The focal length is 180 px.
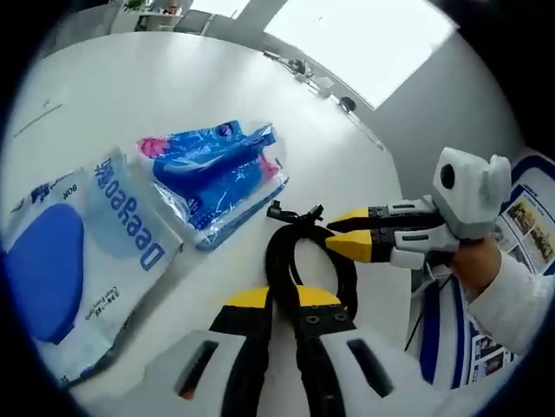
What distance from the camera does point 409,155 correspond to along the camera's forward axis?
154.9cm

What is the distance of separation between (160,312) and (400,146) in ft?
6.891

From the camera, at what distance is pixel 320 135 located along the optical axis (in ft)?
1.297

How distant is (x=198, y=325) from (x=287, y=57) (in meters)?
2.409

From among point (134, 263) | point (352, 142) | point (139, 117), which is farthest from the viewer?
point (352, 142)

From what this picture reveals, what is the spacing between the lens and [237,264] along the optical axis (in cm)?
12.7

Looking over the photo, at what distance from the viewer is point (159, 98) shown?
0.167 m

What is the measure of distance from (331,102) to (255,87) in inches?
27.06

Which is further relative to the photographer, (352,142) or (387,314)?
(352,142)

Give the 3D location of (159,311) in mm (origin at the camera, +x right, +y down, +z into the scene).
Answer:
(-74, 63, 77)

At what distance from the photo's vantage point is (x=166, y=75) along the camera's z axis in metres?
0.202

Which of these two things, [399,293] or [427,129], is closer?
[399,293]

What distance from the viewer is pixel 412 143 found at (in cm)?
148.3

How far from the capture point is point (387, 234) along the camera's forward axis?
0.143 metres

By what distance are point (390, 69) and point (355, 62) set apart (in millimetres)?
380

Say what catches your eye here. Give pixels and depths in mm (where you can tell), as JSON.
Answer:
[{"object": "blue plastic-wrapped pack", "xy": [212, 169], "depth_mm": 132}, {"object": "coiled black cable", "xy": [279, 252]}, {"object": "Deeyeo wipes pack", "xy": [78, 252]}, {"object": "blue-and-white printed board", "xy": [451, 330]}, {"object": "white table", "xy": [130, 87]}]

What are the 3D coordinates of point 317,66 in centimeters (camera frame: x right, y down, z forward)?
(38.2, -154.3, 155.8)

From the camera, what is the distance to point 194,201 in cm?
12.5
